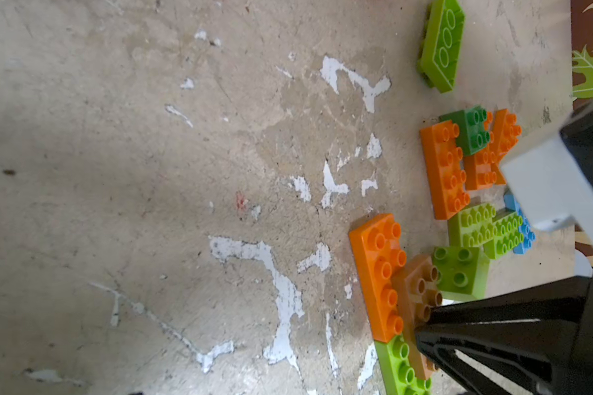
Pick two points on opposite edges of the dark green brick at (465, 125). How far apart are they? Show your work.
Physical size: about 3.2 cm
Opposite edges: (461, 110), (473, 154)
Apparent size = sqrt((473 - 461)^2 + (154 - 110)^2) = 46 px
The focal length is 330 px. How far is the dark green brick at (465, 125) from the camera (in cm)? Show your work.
Distance = focal length * physical size / apparent size = 330 * 3.2 / 46 = 23.0 cm
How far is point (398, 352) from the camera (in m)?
0.194
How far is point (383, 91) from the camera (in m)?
0.208
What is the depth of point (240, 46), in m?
0.142
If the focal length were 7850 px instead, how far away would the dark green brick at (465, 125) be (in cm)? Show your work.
Distance = focal length * physical size / apparent size = 7850 * 3.2 / 46 = 546.1 cm
